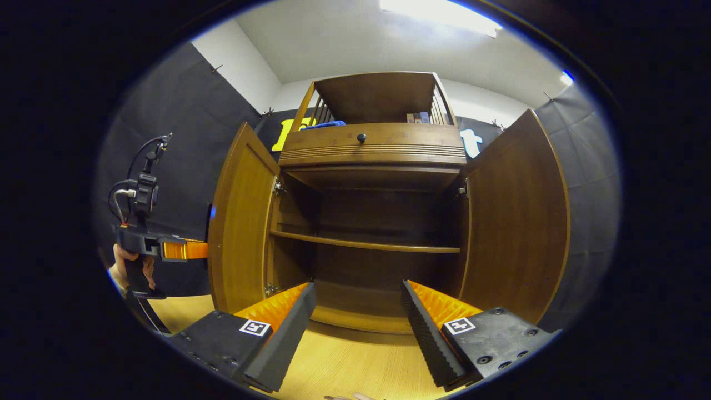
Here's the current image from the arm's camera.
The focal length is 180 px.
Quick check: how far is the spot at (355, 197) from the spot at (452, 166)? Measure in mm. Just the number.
482

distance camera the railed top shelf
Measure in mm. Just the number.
809

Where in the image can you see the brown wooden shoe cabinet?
(371, 142)

